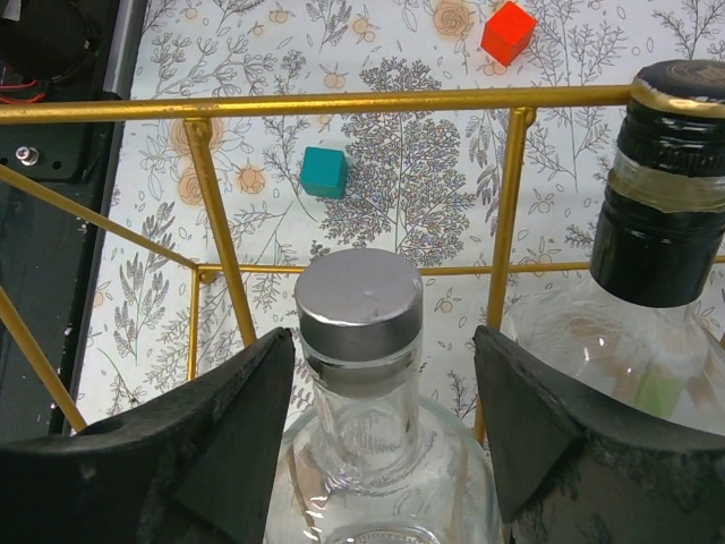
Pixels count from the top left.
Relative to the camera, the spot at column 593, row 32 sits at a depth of 13.6 inches.
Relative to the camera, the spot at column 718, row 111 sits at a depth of 3.7 inches.
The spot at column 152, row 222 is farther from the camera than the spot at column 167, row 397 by 10.0 inches.
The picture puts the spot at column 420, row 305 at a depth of 4.9 inches.
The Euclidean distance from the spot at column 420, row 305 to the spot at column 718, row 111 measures 3.0 inches.
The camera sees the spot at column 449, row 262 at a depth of 12.8 inches.
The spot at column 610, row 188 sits 4.7 inches from the camera.
